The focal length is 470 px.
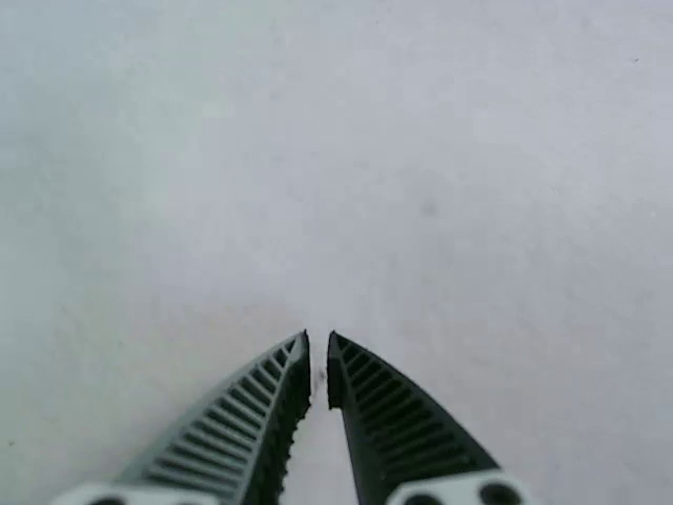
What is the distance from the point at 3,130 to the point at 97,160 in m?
0.039

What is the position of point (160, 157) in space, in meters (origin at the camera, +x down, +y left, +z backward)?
(-0.036, 0.067, -0.180)

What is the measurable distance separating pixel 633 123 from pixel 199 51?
18.4 cm

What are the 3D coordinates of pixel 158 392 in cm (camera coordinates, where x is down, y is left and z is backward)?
(4.4, 5.6, -14.9)

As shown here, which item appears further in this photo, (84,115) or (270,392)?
(84,115)

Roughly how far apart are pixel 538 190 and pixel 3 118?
208 millimetres

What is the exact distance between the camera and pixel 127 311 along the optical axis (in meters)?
0.158

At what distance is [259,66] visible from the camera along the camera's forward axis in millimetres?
199

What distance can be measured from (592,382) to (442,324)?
0.172 ft

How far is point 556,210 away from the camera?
18.2 cm

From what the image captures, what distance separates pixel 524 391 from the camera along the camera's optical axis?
15.6 centimetres

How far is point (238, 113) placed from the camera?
189mm

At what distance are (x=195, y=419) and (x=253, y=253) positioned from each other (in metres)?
0.082

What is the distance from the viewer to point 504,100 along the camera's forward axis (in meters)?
0.200

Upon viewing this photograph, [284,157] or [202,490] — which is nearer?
[202,490]

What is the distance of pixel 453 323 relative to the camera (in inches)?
6.43

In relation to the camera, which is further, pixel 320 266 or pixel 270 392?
pixel 320 266

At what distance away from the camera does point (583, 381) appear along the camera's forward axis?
0.519 ft

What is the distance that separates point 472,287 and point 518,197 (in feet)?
0.140

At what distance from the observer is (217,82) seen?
0.194m

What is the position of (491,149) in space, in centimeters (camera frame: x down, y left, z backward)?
(-4.1, -6.2, -19.0)
